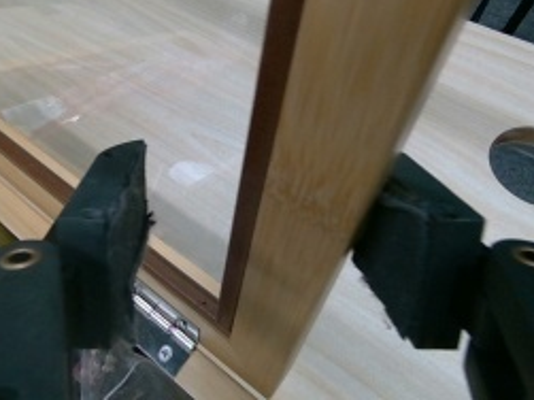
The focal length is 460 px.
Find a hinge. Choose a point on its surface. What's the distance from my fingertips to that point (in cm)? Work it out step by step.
Where the fingertips would meet: at (241, 171), depth ~ 11.2 cm
Hinge: at (167, 332), depth ~ 15.5 cm
Forward = object depth - fingertip depth = 15.5 - 11.2 = 4.3 cm
Right of the fingertips ~ -2.2 cm
Down from the fingertips ~ 5.7 cm
Distance = sqrt(forward**2 + right**2 + down**2) = sqrt(4.3**2 + (-2.2)**2 + 5.7**2) = 7.5 cm
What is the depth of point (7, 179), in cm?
19.4
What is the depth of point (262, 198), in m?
0.078
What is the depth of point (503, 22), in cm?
110.6
